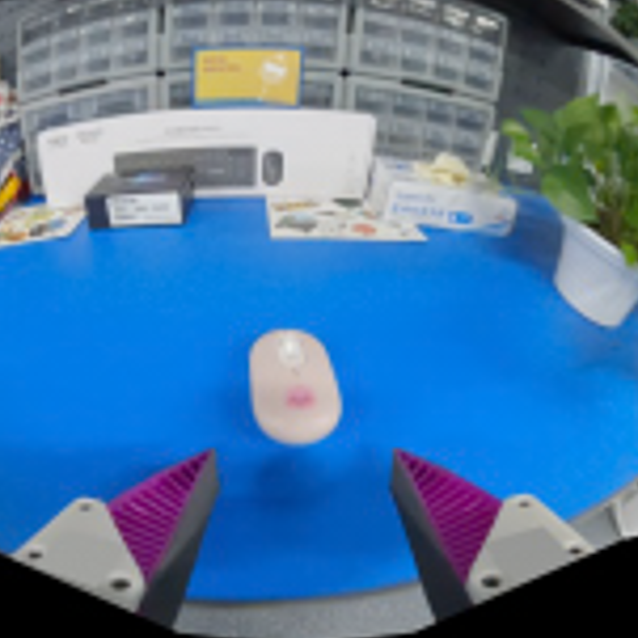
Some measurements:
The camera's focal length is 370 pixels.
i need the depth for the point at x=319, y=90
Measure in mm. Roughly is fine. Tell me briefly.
Roughly 502 millimetres from the viewpoint.
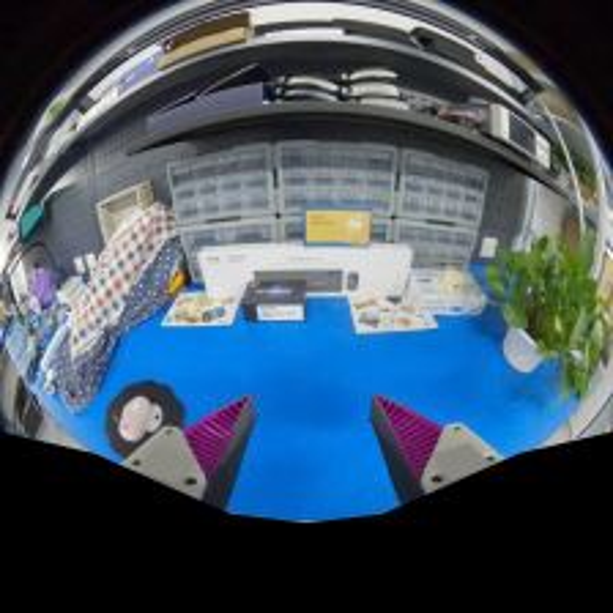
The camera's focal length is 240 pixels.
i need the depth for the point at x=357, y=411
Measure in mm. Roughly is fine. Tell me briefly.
Roughly 371 millimetres from the viewpoint.
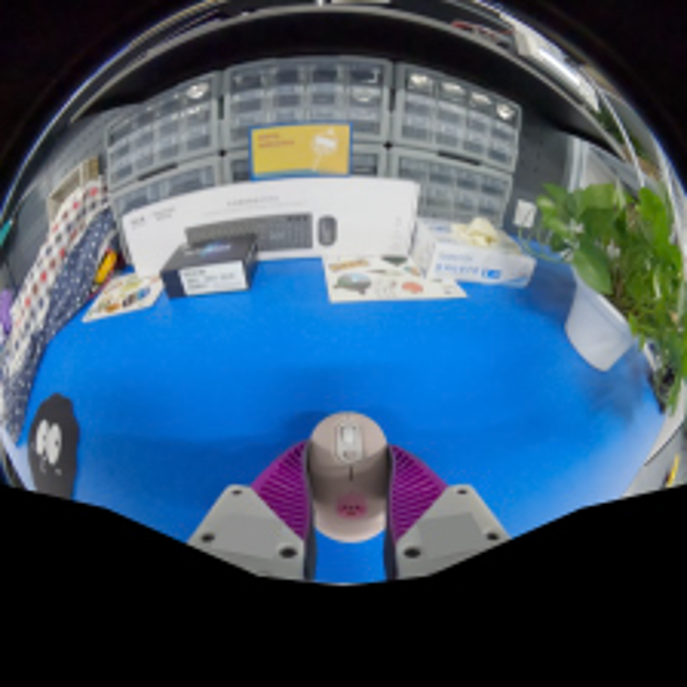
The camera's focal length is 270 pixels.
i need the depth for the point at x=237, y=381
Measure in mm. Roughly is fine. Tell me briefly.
Roughly 257 millimetres from the viewpoint.
